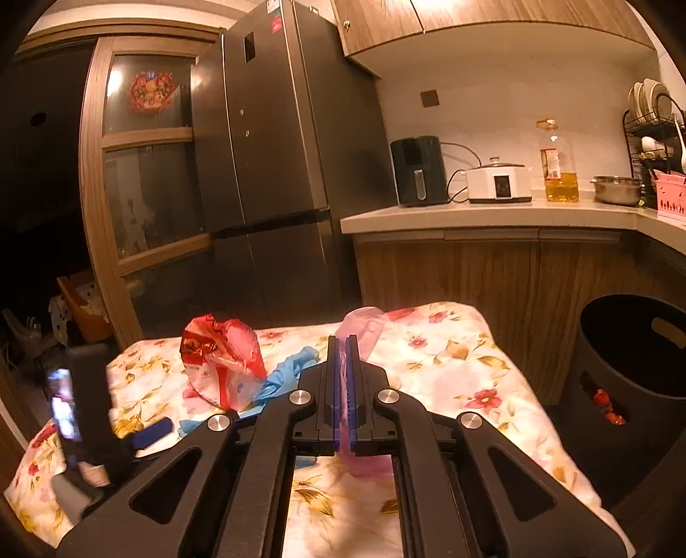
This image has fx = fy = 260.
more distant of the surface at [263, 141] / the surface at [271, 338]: the surface at [263, 141]
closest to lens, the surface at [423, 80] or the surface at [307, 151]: the surface at [307, 151]
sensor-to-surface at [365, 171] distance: 41.3 inches
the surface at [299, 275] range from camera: 36.1 inches
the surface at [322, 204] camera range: 32.4 inches
